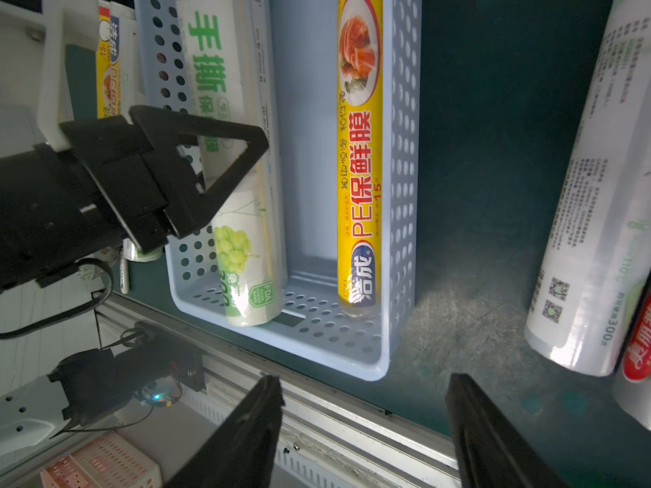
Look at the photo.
Operator: how far is it pixel (507, 415) to pixel (177, 309)
(in cm)
Robot: 47.8
Operator: Determine the additional camera distance of pixel (507, 415) over pixel (587, 369). (in cm)
Robot: 7.1
Operator: Would you say pixel (126, 376) sits under 80 cm away from the camera? (Y/N)
Robot: Y.
Operator: Can you tell how far pixel (349, 390) is from the camera in cm?
Robot: 30.3
Operator: What's the z-distance of pixel (177, 309) from the camera in cm?
Robot: 48.4
Operator: Determine whether pixel (399, 258) or pixel (417, 337) is closer to the camera.
Robot: pixel (399, 258)
